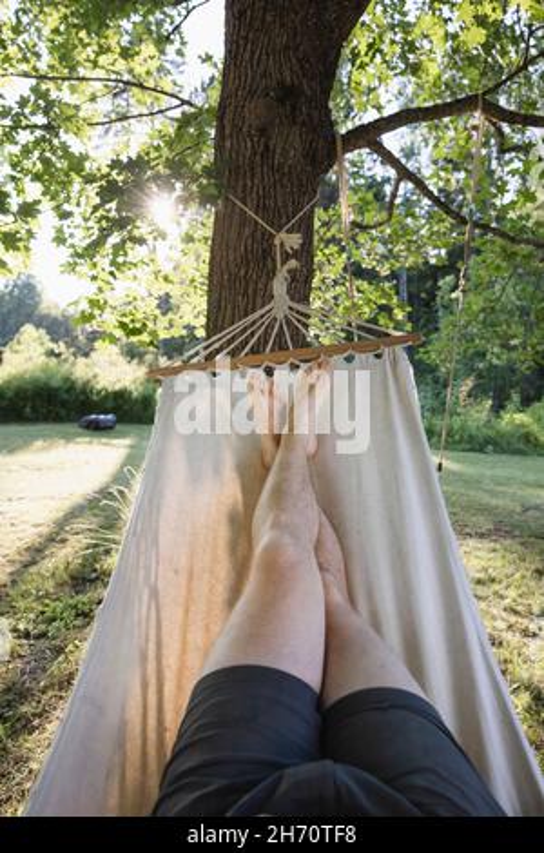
Q: Tell me how long the wooden dowel is, end to end.
A: About 0.76 m
Q: Estimate how far from the lens the wooden dowel is.
A: About 1.88 m
